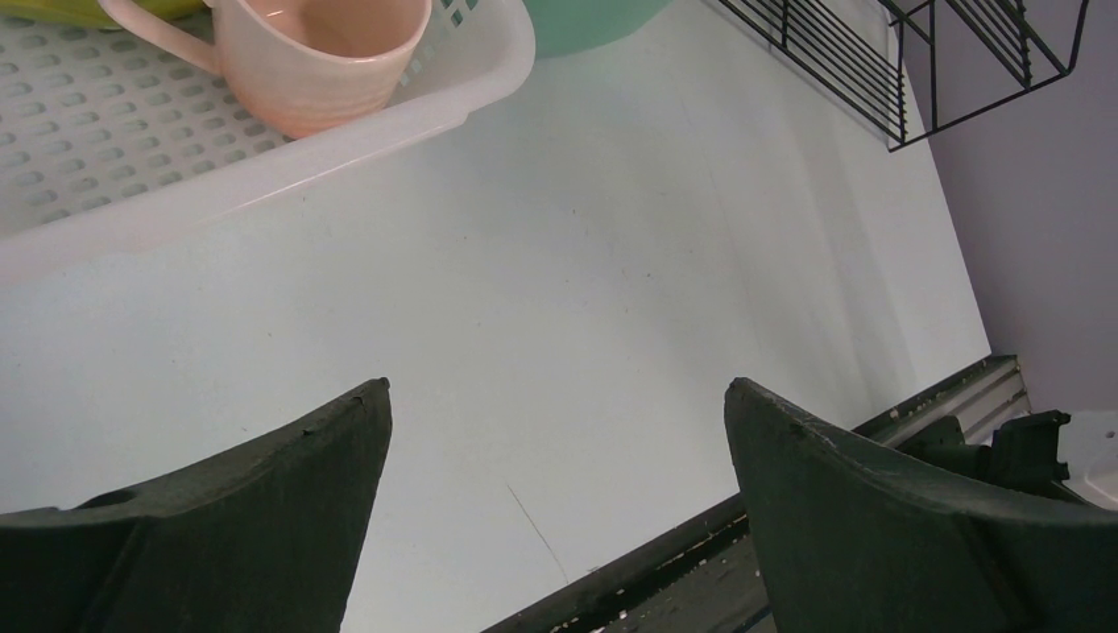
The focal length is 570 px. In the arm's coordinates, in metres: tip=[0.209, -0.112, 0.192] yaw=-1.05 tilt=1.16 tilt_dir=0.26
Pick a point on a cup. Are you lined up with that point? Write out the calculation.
Cup: pixel (309, 56)
Going straight down, the gripper lands at: (383, 417)
Gap right in the image ~ -0.062 m
Gap up in the image ~ 0.138 m
Image right, in the arm's axes = (cos(yaw), sin(yaw)) = (cos(-1.05), sin(-1.05)) = (0.498, -0.867)
Image up, in the arm's axes = (-sin(yaw), cos(yaw)) = (0.867, 0.498)
Move = gap right * image right + gap up * image up = -0.062 * (0.498, -0.867) + 0.138 * (0.867, 0.498) = (0.089, 0.122) m
Goal = tip + move = (0.209, -0.112) + (0.089, 0.122) = (0.298, 0.010) m
Length of the move = sqrt(0.089**2 + 0.122**2) = 0.151 m
Lined up (within 0.02 m)? 0.151 >= 0.02, so no
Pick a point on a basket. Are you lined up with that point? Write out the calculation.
Basket: pixel (137, 154)
Going straight down, the gripper lands at: (383, 417)
Gap right in the image ~ -0.125 m
Gap up in the image ~ 0.120 m
Image right, in the arm's axes = (cos(yaw), sin(yaw)) = (cos(-1.05), sin(-1.05)) = (0.498, -0.867)
Image up, in the arm's axes = (-sin(yaw), cos(yaw)) = (0.867, 0.498)
Move = gap right * image right + gap up * image up = -0.125 * (0.498, -0.867) + 0.120 * (0.867, 0.498) = (0.042, 0.168) m
Goal = tip + move = (0.209, -0.112) + (0.042, 0.168) = (0.251, 0.056) m
Length of the move = sqrt(0.042**2 + 0.168**2) = 0.173 m
Lined up (within 0.02 m)? 0.173 >= 0.02, so no
